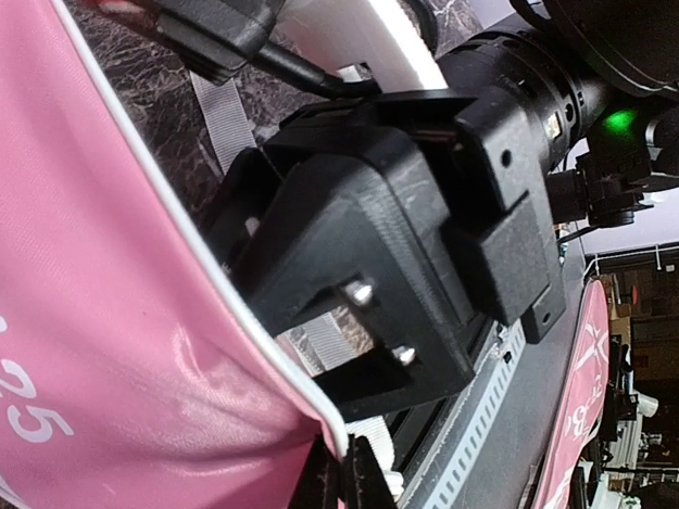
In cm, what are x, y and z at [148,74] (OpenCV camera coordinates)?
(-8.5, -8.1, 13.8)

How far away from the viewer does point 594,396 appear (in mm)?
511

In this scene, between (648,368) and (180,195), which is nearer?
(180,195)

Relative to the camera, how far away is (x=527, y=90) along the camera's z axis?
0.302 feet

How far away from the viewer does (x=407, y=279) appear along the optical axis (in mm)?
68

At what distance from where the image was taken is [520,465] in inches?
13.25

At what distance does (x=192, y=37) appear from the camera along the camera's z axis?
2.45 inches

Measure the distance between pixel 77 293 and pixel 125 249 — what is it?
0.065 ft

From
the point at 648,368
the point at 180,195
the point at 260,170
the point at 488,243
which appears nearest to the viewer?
the point at 488,243

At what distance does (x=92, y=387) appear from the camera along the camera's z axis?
89 mm

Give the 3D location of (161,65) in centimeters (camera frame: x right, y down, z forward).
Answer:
(-8.2, -8.7, 14.3)

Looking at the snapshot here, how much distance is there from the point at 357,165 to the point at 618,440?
4441mm

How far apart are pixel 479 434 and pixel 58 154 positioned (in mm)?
333

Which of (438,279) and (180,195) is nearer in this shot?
(438,279)

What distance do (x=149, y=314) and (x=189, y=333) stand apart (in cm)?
1.3

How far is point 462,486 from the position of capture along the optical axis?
254 millimetres

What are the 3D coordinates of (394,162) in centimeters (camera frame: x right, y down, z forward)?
(0.9, -1.5, 6.0)

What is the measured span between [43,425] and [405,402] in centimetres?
11.0

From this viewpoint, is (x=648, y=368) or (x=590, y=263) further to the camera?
(x=648, y=368)

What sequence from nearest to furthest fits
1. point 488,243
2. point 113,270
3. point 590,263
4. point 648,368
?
point 488,243
point 113,270
point 590,263
point 648,368

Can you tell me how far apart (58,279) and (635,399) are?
423.2 cm

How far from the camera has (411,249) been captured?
2.60 inches

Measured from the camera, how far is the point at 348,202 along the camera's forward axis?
59 mm
